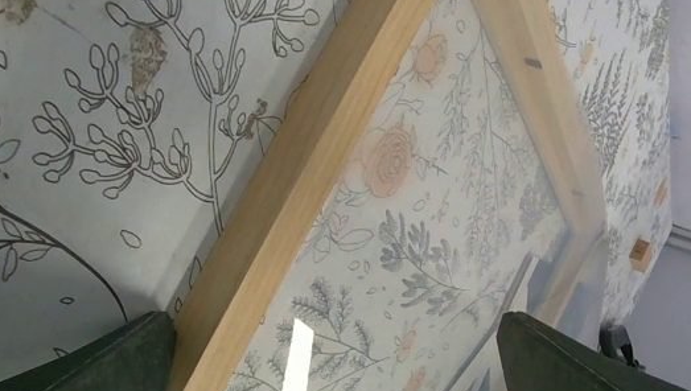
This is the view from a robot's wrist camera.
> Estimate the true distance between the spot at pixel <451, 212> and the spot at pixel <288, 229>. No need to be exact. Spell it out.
twelve centimetres
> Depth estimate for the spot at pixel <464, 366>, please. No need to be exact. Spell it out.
thirty-five centimetres
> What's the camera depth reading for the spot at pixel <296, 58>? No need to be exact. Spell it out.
sixteen centimetres
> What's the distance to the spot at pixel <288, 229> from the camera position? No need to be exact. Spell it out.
sixteen centimetres
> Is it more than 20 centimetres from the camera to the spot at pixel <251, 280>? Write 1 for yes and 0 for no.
0
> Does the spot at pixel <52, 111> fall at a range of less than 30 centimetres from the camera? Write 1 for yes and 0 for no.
1
